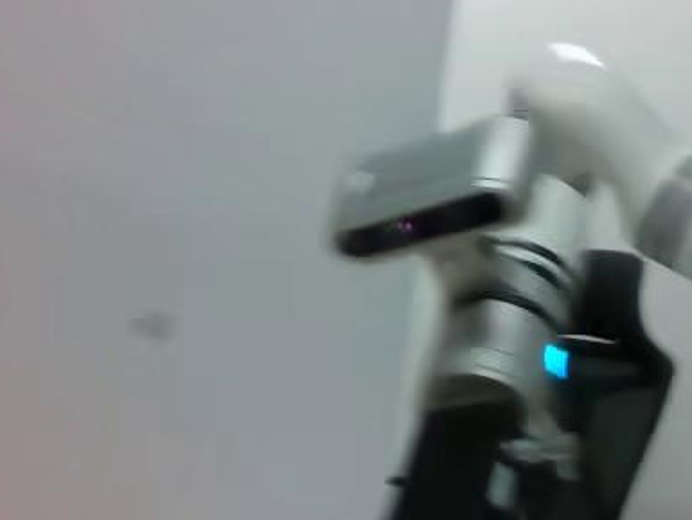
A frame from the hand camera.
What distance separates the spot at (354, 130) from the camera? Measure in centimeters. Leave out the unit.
84.8
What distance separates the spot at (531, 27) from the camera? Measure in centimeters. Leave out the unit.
242.8
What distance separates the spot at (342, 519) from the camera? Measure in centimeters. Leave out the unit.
83.9
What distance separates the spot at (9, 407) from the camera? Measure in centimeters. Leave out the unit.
83.9
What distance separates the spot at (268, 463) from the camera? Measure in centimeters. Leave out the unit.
83.8
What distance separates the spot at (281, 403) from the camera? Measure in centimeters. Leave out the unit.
84.0
